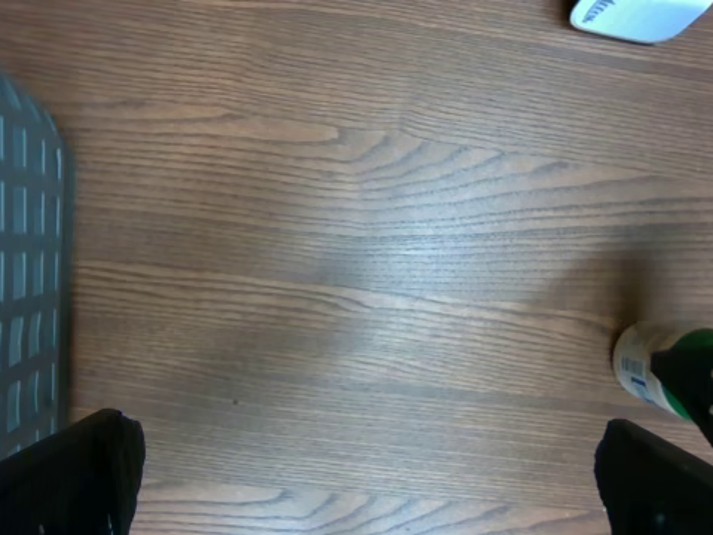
Question: Please identify which of point [692, 369] and point [321, 208] is nearest the camera.
[A] point [321, 208]
[B] point [692, 369]
Answer: [B] point [692, 369]

Question: Can you tell me which is farther away, point [386, 277] or point [9, 379]?
[A] point [386, 277]
[B] point [9, 379]
Answer: [A] point [386, 277]

Question: Measure the straight-line distance from point [386, 277] to point [692, 369].
[A] 0.036 metres
[B] 0.116 metres
[C] 0.209 metres
[D] 0.064 metres
Answer: [C] 0.209 metres

Question: Find the depth of point [281, 491].
[A] 0.204 metres
[B] 0.111 metres
[C] 0.692 metres
[D] 0.376 metres
Answer: [D] 0.376 metres

Question: What is the Euclidean distance between point [321, 208] and point [621, 211]?
[A] 1.093 metres
[B] 0.244 metres
[C] 0.517 metres
Answer: [B] 0.244 metres

Question: What is the depth value of point [621, 211]?
[A] 0.181 metres
[B] 0.388 metres
Answer: [B] 0.388 metres

Question: camera to point [646, 168] distance pls
[A] 0.389 metres
[B] 0.679 metres
[C] 0.223 metres
[D] 0.127 metres
Answer: [A] 0.389 metres

